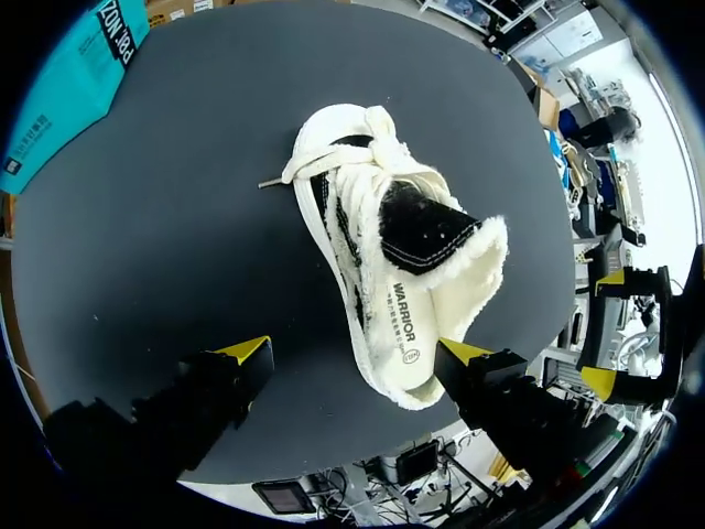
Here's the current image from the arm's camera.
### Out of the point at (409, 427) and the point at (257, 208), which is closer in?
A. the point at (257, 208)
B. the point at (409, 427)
A

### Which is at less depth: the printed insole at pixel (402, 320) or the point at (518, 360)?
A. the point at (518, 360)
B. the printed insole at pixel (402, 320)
A

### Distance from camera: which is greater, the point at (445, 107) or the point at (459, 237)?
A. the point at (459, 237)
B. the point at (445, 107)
B

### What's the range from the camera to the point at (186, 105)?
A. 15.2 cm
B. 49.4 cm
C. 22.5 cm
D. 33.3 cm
A

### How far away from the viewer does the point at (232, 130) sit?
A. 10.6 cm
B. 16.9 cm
B

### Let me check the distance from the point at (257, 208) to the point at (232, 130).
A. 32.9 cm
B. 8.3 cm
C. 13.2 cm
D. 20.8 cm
B

